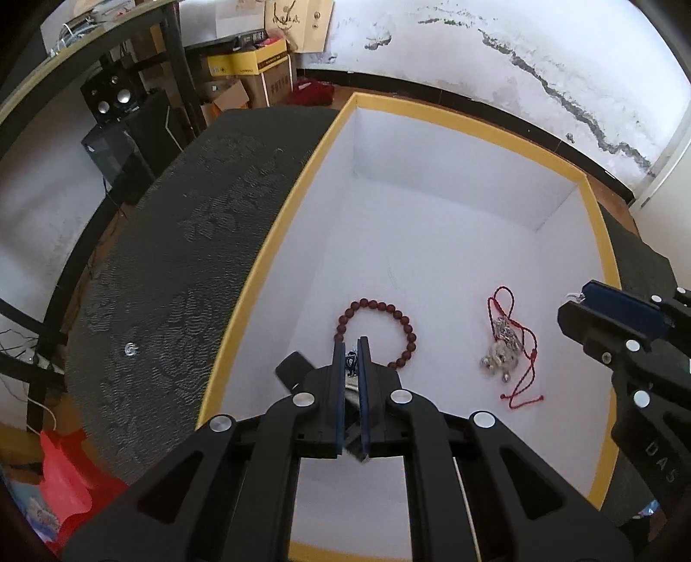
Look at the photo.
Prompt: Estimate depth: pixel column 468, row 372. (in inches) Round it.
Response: Estimated at 8 in.

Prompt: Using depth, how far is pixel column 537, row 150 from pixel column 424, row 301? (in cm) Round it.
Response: Around 18 cm.

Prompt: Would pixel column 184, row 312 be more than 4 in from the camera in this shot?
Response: yes

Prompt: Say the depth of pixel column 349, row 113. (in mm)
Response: I'd say 188 mm.

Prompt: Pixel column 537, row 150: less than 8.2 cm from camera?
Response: no

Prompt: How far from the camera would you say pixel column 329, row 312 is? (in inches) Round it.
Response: Approximately 8 in.

